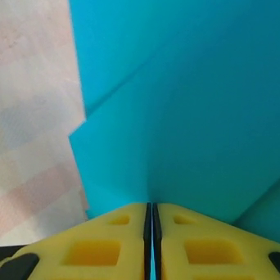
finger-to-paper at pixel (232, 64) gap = 5.4 cm
